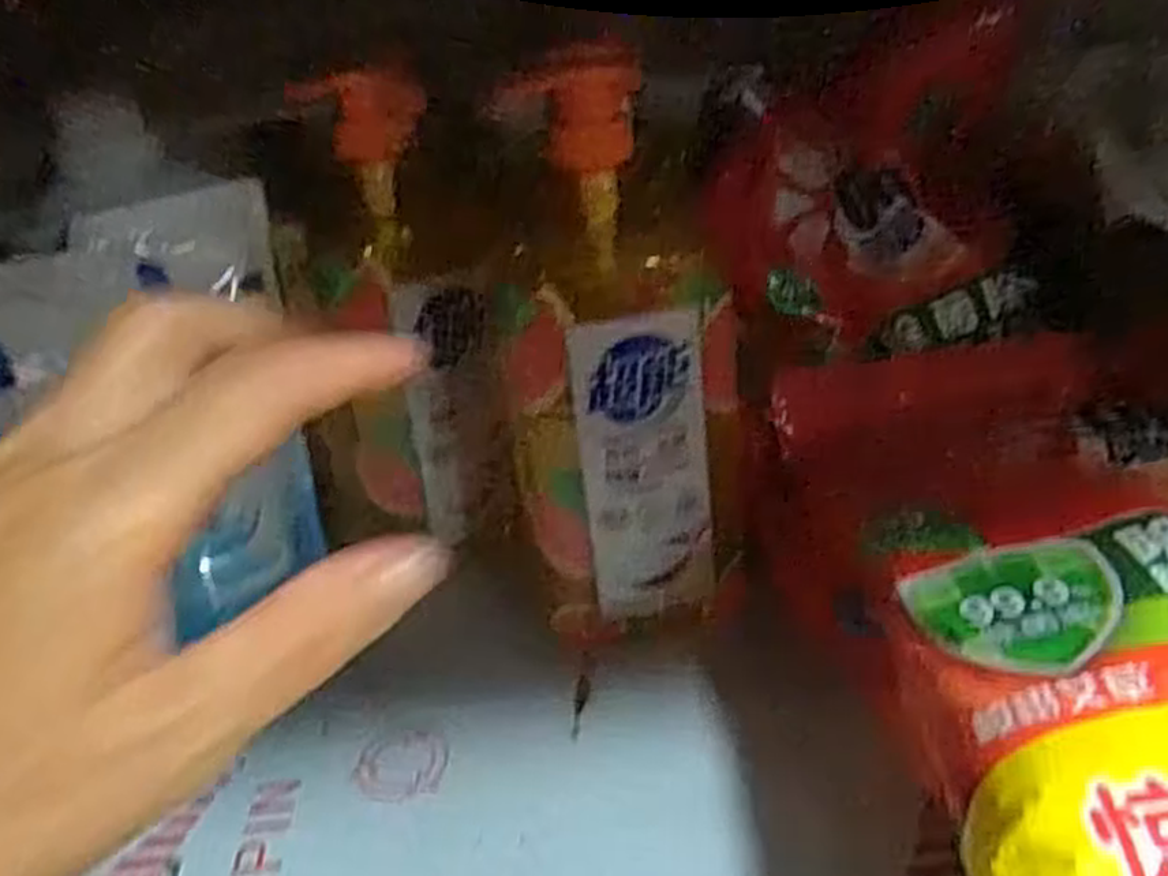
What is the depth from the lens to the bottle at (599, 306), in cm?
47.1
